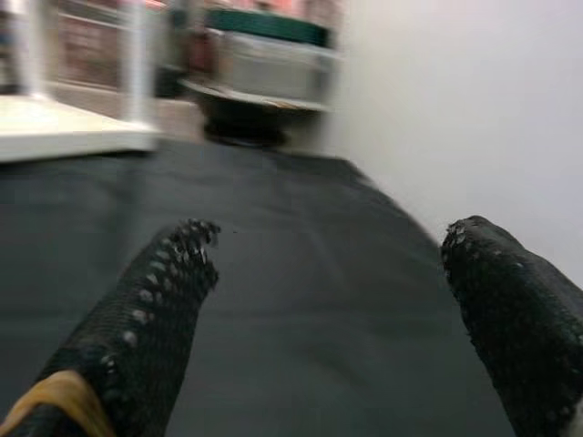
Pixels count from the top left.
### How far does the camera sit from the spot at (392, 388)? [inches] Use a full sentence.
Seen from the camera, the spot at (392, 388) lies at a depth of 11.9 inches.

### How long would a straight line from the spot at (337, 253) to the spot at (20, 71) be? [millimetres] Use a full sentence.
The distance of the spot at (337, 253) from the spot at (20, 71) is about 897 millimetres.

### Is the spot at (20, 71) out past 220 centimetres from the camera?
Nope.

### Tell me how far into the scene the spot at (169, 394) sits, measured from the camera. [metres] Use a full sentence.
Seen from the camera, the spot at (169, 394) lies at a depth of 0.071 metres.

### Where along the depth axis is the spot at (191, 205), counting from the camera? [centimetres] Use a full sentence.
The range from the camera to the spot at (191, 205) is 54.6 centimetres.

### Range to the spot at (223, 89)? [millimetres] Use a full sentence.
From the lens, the spot at (223, 89) is about 988 millimetres away.

